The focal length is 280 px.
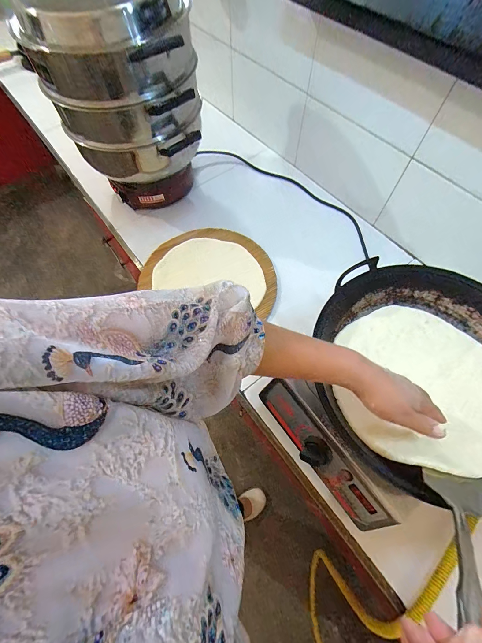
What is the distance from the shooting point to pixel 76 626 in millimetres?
145

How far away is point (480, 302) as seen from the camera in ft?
1.72

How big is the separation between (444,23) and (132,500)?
29.07 inches

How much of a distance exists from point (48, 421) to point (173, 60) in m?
0.68

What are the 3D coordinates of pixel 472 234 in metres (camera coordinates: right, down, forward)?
(0.553, -0.205, 0.703)

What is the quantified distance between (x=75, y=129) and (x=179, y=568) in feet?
2.80

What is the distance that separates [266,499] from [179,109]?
135.3 cm

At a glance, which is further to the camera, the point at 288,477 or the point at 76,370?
the point at 288,477

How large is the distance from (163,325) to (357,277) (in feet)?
1.26

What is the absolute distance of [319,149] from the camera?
0.93m

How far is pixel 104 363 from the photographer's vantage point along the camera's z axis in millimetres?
209

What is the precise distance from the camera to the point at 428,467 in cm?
40.0

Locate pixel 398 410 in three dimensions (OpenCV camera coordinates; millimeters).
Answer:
(181, 105, 332)

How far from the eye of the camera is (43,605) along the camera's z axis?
13.5 centimetres

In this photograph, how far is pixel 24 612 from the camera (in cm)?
12.9

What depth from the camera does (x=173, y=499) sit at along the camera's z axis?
22.4 cm

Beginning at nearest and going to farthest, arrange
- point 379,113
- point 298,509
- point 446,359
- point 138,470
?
point 138,470
point 446,359
point 379,113
point 298,509

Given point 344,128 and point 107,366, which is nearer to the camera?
point 107,366

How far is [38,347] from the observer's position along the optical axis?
179 millimetres

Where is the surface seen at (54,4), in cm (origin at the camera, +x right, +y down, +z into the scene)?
(-26.8, -45.3, 40.1)

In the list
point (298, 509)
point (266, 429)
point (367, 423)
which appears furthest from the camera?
point (298, 509)

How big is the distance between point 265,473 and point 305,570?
339mm

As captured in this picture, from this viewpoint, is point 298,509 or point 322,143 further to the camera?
point 298,509
